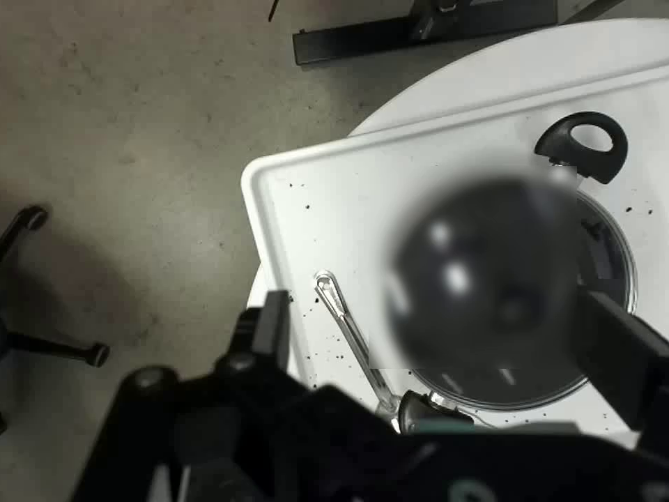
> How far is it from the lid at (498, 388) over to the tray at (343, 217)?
About 26.9 centimeters.
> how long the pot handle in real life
About 7.8 centimeters.
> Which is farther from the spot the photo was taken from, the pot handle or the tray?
The tray.
